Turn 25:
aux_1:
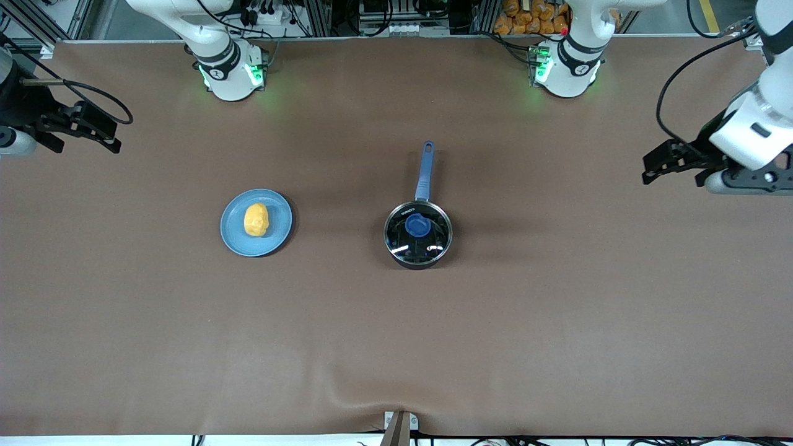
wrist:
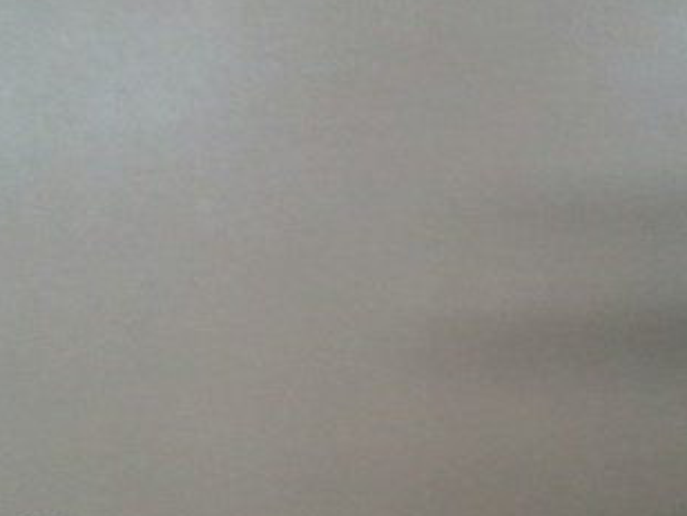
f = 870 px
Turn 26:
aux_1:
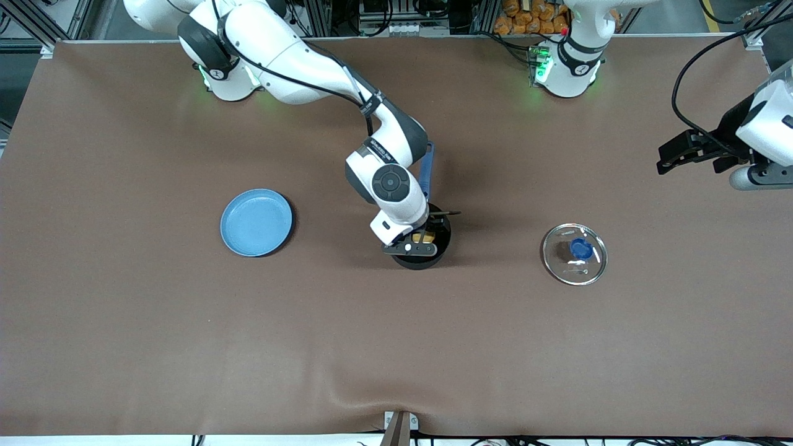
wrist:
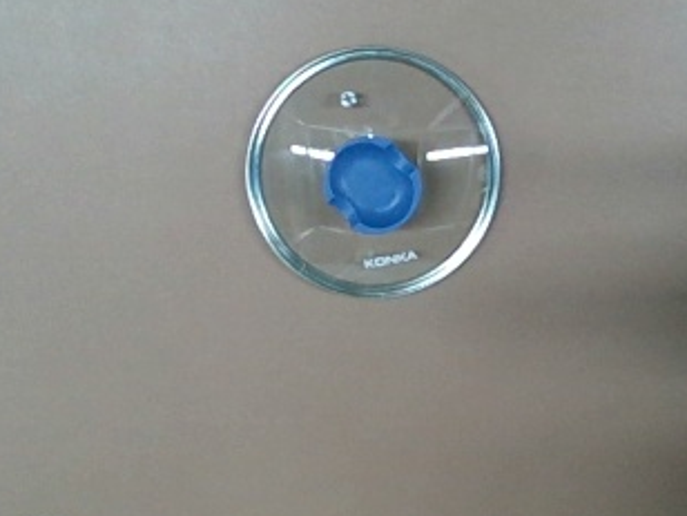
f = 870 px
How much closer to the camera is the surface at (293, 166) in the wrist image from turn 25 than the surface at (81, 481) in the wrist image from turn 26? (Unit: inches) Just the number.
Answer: 3.7
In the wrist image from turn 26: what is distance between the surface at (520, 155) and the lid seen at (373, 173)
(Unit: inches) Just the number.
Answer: 4.6
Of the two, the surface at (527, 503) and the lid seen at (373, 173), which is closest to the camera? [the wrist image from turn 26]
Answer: lid seen at (373, 173)
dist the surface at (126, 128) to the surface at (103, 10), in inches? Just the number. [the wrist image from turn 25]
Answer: 2.9
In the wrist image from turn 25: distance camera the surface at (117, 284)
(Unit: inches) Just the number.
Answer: 22.5
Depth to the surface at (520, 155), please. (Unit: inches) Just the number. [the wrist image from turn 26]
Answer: 23.2
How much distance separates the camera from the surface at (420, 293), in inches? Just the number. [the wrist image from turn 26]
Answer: 24.1
